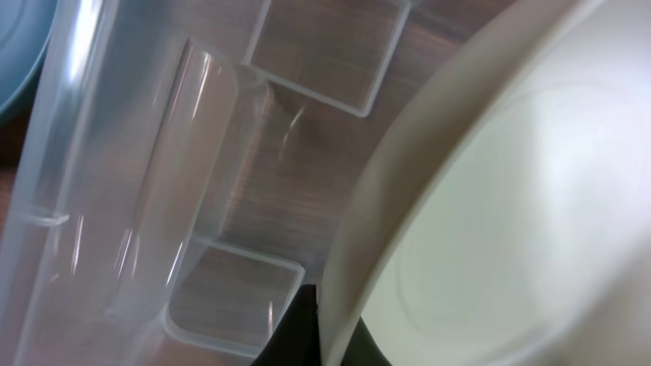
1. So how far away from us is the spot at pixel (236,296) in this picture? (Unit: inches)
Approximately 8.4 inches.
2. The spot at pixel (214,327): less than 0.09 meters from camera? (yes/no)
No.
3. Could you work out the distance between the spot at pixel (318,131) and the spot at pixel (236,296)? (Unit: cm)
Approximately 11.8 centimeters.
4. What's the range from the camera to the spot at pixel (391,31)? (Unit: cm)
Approximately 19.2 centimeters.
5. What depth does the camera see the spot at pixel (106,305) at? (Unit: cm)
Approximately 20.1 centimeters.
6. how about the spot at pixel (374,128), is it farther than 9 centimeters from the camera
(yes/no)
Yes.
